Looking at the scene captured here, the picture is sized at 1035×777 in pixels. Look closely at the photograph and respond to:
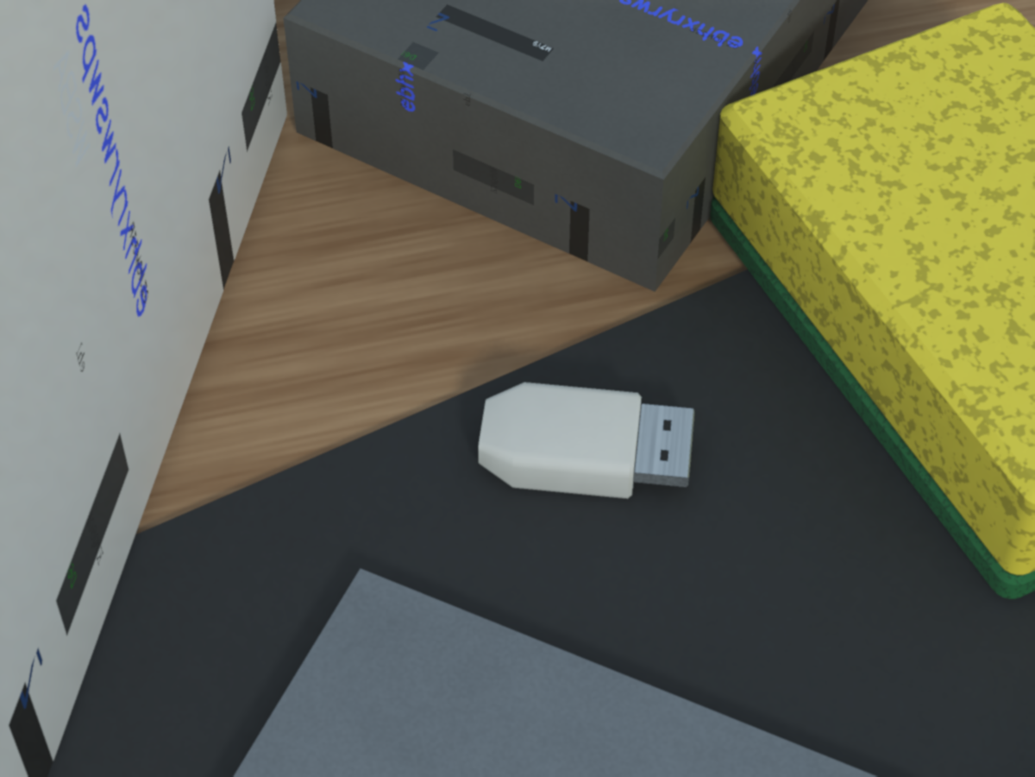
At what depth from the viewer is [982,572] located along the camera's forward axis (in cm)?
34.4

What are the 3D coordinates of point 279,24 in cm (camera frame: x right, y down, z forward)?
(-4.7, -7.2, 42.6)

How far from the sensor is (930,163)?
14.23 inches

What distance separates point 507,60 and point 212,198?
0.186 ft

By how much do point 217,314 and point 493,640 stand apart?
0.281 feet

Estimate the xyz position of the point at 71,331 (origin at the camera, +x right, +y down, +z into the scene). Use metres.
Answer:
(-0.062, -0.008, 0.303)

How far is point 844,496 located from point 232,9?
0.130 metres

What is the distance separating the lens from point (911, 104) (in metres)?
0.370

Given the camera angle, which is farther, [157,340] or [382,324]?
[382,324]

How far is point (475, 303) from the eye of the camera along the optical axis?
1.253ft

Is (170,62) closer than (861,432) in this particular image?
Yes

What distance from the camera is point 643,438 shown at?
354 mm

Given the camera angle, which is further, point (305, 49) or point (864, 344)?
point (305, 49)

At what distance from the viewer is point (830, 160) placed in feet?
1.187

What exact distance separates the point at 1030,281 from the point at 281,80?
143 millimetres

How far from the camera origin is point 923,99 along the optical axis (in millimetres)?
371

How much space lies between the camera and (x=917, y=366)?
0.338 metres
